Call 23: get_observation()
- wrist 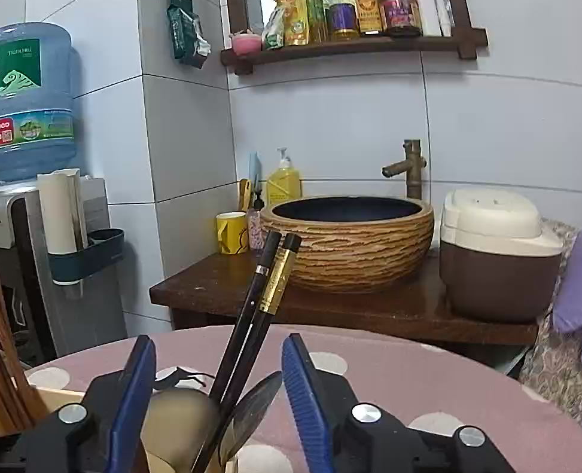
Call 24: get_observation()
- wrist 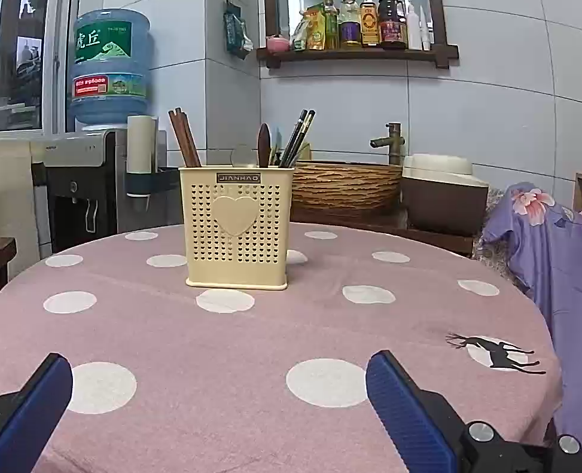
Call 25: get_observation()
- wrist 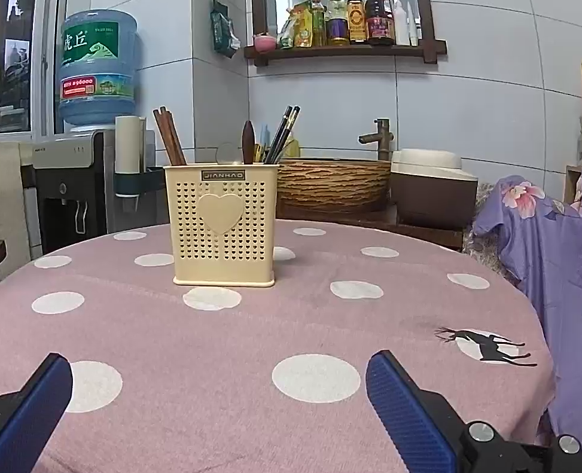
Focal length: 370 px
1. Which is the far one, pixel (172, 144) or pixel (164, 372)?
pixel (172, 144)
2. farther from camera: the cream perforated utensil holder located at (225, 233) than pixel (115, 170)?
No.
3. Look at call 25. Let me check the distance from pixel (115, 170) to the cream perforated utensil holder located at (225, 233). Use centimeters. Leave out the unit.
69.1
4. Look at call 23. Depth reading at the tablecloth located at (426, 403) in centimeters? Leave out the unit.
37.7
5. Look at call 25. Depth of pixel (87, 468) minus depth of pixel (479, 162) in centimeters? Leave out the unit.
-104.9
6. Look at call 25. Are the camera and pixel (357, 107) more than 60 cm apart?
Yes.
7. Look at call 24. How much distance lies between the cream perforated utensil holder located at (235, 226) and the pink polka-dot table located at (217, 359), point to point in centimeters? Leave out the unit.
19.0
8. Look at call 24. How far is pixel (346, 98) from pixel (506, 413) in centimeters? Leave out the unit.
127.2
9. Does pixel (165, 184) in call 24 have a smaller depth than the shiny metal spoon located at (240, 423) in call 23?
No.
